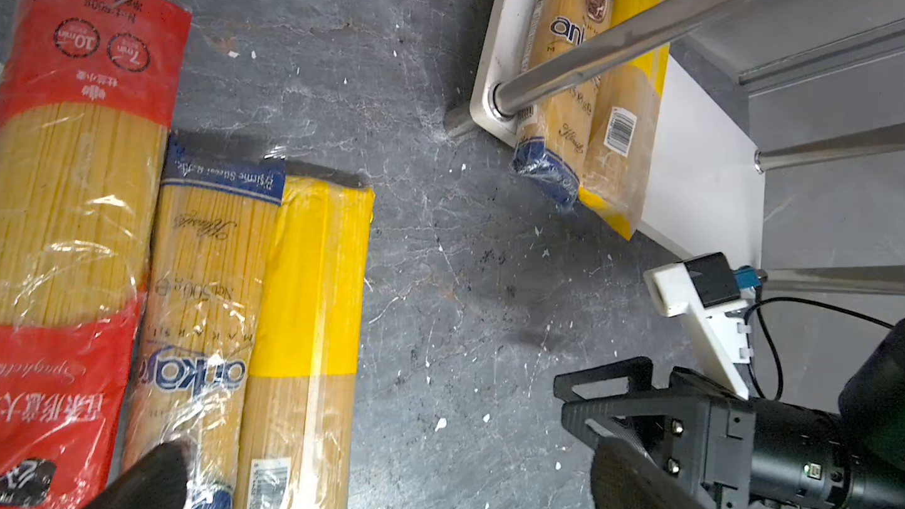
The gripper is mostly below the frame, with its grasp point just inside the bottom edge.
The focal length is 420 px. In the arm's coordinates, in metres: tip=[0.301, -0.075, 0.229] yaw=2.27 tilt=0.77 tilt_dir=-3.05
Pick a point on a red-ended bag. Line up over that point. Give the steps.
Red-ended bag: pixel (34, 366)
Where the gripper would land: (235, 361)
Gap right in the picture ≈ -0.095 m
Gap up in the picture ≈ 0.005 m
Picture right, in the arm's axes = (cos(yaw), sin(yaw)) = (cos(2.27), sin(2.27)) = (-0.644, 0.765)
Picture up, in the arm's axes = (-sin(yaw), cos(yaw)) = (-0.765, -0.644)
Move = gap right × picture right + gap up × picture up = -0.095 × (-0.644, 0.765) + 0.005 × (-0.765, -0.644) = (0.057, -0.076) m
Goal = tip + move = (0.301, -0.075) + (0.057, -0.076) = (0.358, -0.151) m
Length of the move = √(0.057² + (-0.076)²) = 0.095 m
Lined up already (within 0.02 m)? 0.095 ≥ 0.02, so no
